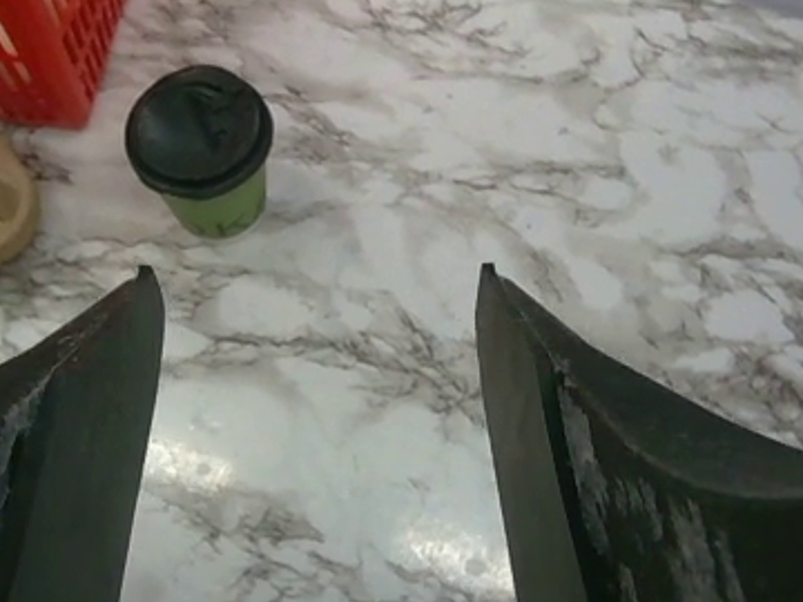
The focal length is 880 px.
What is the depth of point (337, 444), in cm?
55.8
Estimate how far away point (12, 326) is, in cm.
59.5
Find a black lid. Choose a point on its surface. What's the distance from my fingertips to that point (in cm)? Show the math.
Where the fingertips would meet: at (318, 299), depth: about 14.9 cm
Black lid: at (201, 123), depth: about 53.3 cm
Ahead = object depth - fingertip depth = 53.3 - 14.9 = 38.4 cm
Right of the fingertips: about -8.6 cm
Down from the fingertips: about -5.6 cm
Distance = sqrt(ahead^2 + right^2 + down^2) = sqrt(38.4^2 + (-8.6)^2 + (-5.6)^2) = 39.7 cm
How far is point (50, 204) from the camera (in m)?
0.637
